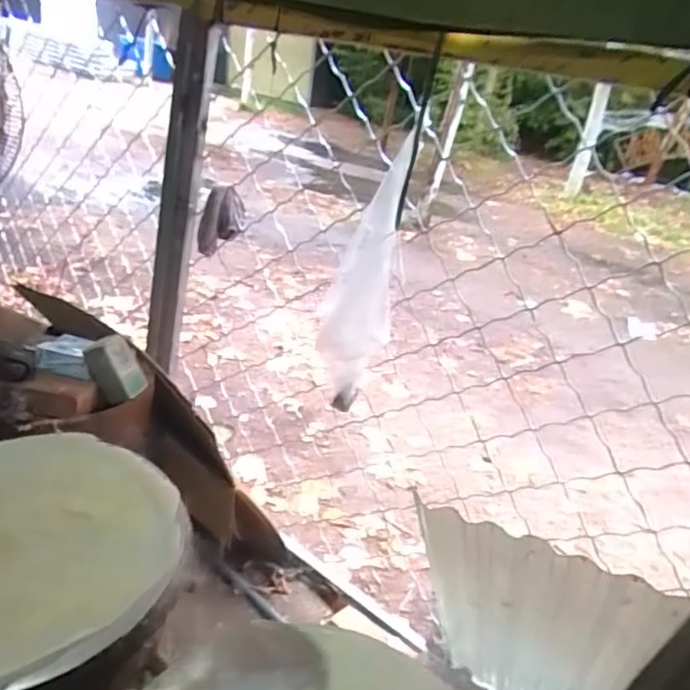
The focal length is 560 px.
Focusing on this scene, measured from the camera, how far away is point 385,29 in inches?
43.71

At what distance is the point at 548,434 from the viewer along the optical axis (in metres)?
2.726

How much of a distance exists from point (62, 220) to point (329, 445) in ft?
5.125

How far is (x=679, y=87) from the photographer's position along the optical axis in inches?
36.22

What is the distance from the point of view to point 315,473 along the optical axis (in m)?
2.184

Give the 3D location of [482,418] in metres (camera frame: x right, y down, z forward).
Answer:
(0.657, 0.350, 2.693)

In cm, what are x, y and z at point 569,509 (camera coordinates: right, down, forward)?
(88.0, 64.3, 220.4)

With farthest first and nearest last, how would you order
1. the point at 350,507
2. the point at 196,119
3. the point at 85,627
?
the point at 350,507 > the point at 196,119 > the point at 85,627

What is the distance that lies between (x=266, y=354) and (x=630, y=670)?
2263 millimetres

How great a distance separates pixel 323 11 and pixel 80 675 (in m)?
1.193

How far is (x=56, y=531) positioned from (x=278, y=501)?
4.593 ft

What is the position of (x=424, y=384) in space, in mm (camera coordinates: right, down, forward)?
(411, 207, 2922)

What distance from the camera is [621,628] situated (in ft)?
2.645

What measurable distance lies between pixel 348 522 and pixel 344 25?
1510 millimetres

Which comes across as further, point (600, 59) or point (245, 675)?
point (600, 59)

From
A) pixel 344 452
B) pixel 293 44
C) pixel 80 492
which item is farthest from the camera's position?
pixel 344 452

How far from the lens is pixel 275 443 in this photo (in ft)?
7.528

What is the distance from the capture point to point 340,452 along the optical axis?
231.4 cm

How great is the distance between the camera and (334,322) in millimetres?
1365

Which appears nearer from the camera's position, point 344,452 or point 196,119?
point 196,119

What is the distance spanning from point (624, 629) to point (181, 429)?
87.9 centimetres

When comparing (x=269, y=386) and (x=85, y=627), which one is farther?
(x=269, y=386)

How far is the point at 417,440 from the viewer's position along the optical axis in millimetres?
2474
